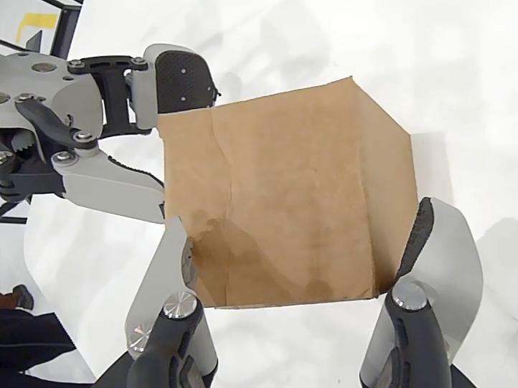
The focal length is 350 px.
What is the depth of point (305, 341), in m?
0.225
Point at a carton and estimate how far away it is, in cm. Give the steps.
Location: (285, 192)
Edge pixels: (280, 93), (301, 304)
Size in pixels = sqrt((301 - 280)**2 + (304 - 93)**2) = 212 px
Physical size ~ 7.3 cm
Depth = focal length * physical size / size in pixels = 350 * 7.3 / 212 = 12.1 cm
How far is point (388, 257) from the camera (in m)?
0.112
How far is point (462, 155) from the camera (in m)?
0.176
